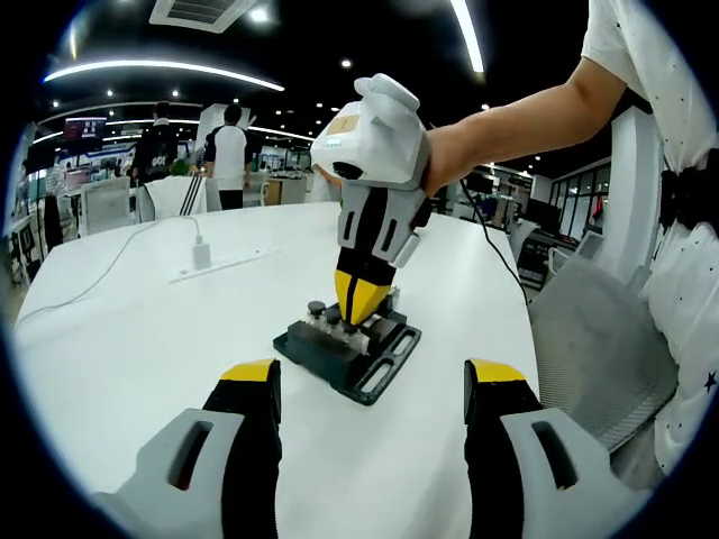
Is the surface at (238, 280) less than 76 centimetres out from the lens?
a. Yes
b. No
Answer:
a
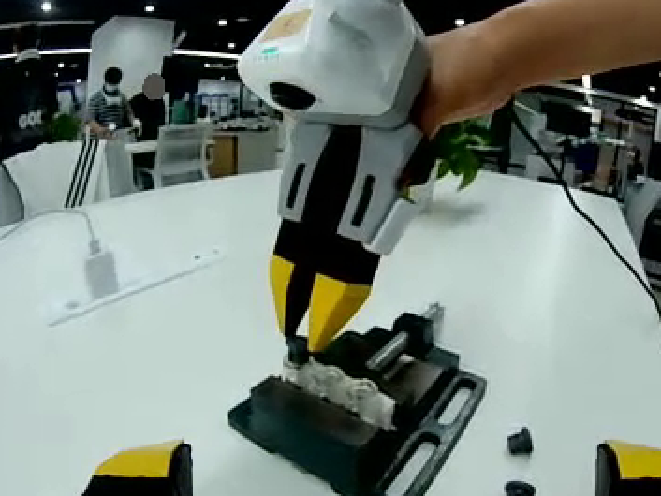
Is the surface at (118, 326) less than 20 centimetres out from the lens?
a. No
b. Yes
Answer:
a
